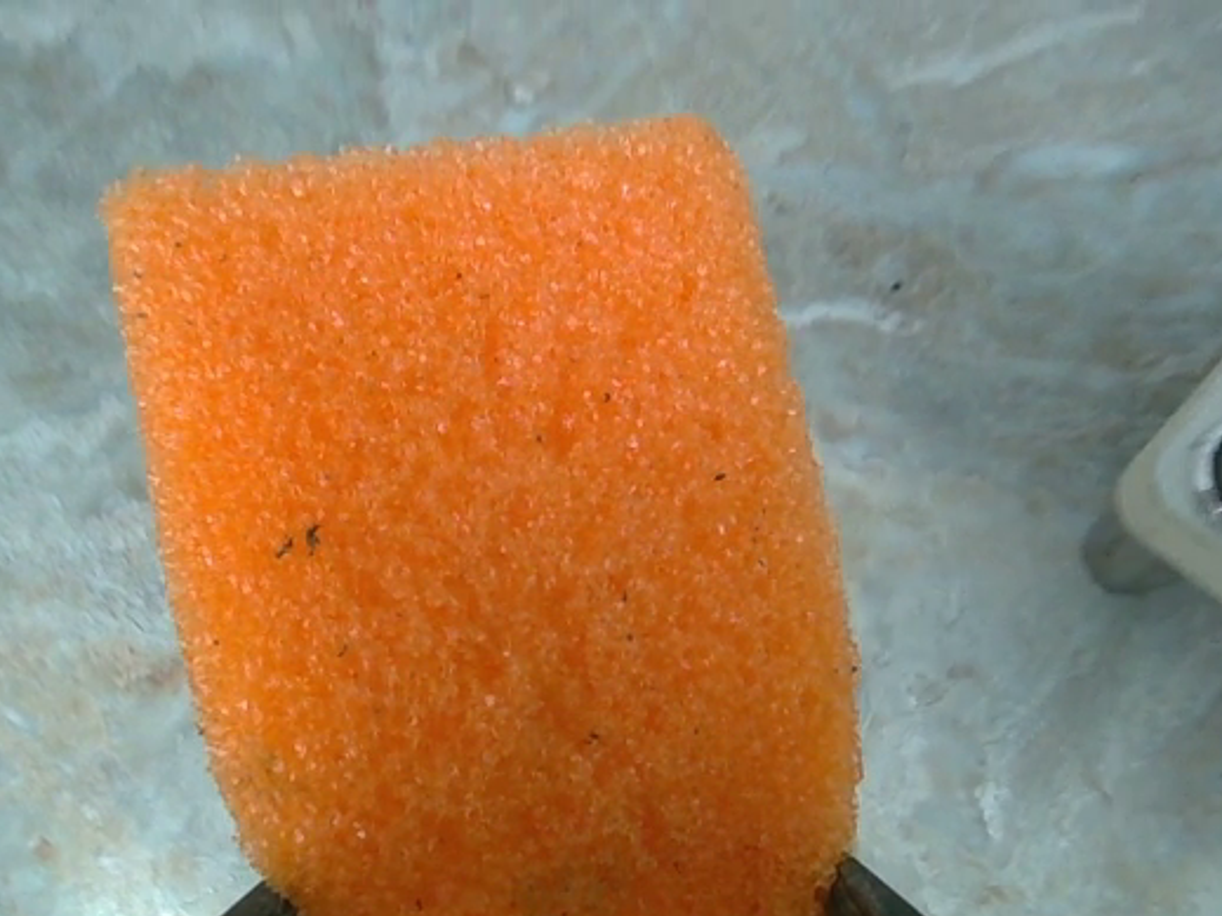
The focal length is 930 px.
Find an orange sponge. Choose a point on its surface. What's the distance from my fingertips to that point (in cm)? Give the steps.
Where the fingertips would meet: at (570, 903), depth ≈ 9.5 cm
Orange sponge: at (497, 540), depth ≈ 8.9 cm
Forward = object depth - fingertip depth = 8.9 - 9.5 = -0.6 cm
Right of the fingertips ≈ -0.7 cm
Down from the fingertips ≈ -3.7 cm
Total distance = √(forward² + right² + down²) = √((-0.6)² + (-0.7)² + (-3.7)²) = 3.8 cm
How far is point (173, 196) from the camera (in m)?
0.095
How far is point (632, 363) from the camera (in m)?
0.092
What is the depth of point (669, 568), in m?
0.089
